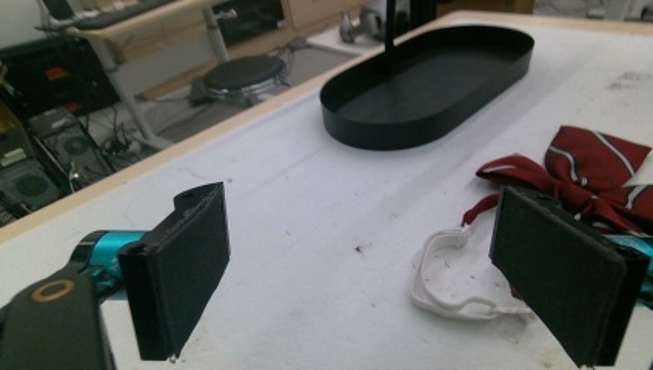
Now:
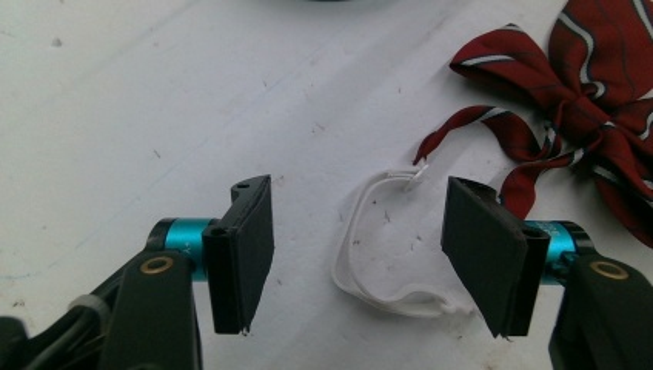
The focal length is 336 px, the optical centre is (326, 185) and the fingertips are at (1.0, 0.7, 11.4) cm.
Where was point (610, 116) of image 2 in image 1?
[595, 194]
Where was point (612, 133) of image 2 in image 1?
[598, 202]
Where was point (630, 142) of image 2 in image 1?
[615, 208]
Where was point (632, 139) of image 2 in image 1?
[618, 207]
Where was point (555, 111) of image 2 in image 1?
[553, 193]
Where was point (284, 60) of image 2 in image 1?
[367, 182]
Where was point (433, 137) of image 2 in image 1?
[471, 211]
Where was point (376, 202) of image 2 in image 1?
[437, 256]
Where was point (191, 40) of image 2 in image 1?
[309, 174]
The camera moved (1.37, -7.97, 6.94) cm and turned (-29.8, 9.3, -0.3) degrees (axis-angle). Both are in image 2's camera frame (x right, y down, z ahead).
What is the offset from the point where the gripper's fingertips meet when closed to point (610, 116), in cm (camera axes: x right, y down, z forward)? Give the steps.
In image 1: (595, 194)
Lens distortion: small
With the camera's turn undone = (595, 194) rotated by (29.8, -9.3, 0.3) degrees = (541, 16)
Disparity in y = 16 - 116 = -100 px
Pixels from centre = 16 - 185 = -169 px
Depth = (focal length * move down - pixels from centre * move ahead) / disparity = (336 * (-7.97) - (-169) * 6.94) / (-100) = (-2677.92 - (-1172.86)) / (-100) = -1505.06 / (-100) = 15.1 cm
Right of the camera = (x - centre x) * depth / focal length = (610 - 326) * 15.1 / 336 = 12.8 cm
Down from the camera = (y - centre y) * depth / focal length = (116 - 185) * 15.1 / 336 = -3.1 cm
From the fingertips = (right, down, depth) - fingertips = (12.8, -3.1, 15.1) - (1.0, 0.7, 11.4) = (11.8, -3.8, 3.7) cm
Would the fingertips close on that exact spot? no
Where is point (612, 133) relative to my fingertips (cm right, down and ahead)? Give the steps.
In image 1: (598, 202)
Lens distortion: small
With the camera's turn undone = (598, 202) rotated by (29.8, -9.3, 0.3) degrees = (541, 25)
Disparity in y = 25 - 133 = -108 px
Pixels from centre = 25 - 185 = -160 px
Depth = (focal length * move down - pixels from centre * move ahead) / disparity = (336 * (-7.97) - (-160) * 6.94) / (-108) = (-2677.92 - (-1110.4)) / (-108) = -1567.52 / (-108) = 14.5 cm
Right of the camera ~ 12.5 cm
Down from the camera ~ -2.3 cm
From the fingertips = (right, down, depth) - fingertips = (12.5, -2.3, 14.5) - (1.0, 0.7, 11.4) = (11.5, -3.0, 3.1) cm
Would the fingertips close on that exact spot? no
